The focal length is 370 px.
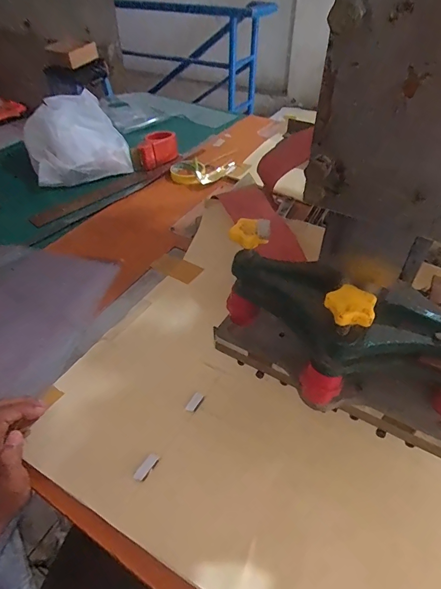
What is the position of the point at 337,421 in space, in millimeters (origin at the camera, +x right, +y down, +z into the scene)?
(148, 159, 461)

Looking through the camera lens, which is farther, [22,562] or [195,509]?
[22,562]

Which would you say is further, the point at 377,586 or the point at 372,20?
the point at 377,586

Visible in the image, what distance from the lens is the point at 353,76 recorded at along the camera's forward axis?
0.661ft

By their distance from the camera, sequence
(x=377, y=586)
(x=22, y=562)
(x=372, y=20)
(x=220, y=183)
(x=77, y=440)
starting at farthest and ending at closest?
(x=22, y=562), (x=220, y=183), (x=77, y=440), (x=377, y=586), (x=372, y=20)

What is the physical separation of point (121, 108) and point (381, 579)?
1.405m

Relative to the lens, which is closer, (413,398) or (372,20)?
(372,20)

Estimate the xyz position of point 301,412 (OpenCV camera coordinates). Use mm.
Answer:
(103, 152, 470)

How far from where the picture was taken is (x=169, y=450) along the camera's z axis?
444mm

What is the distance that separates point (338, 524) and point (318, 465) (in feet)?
0.199

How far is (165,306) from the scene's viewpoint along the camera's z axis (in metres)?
0.622

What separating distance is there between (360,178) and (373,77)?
5.6cm

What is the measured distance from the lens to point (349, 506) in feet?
1.308

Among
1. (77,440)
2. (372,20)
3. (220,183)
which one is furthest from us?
(220,183)

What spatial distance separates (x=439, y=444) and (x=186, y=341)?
0.346m

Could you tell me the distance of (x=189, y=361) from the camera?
0.538 metres

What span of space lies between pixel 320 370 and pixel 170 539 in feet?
0.789

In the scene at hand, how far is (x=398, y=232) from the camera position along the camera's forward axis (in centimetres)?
24.7

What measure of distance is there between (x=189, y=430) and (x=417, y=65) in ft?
1.394

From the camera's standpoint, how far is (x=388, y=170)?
0.717 ft

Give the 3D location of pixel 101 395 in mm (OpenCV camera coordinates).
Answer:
(-160, 137, 494)

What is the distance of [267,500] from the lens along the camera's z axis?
1.333 feet

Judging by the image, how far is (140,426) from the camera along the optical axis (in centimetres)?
46.4
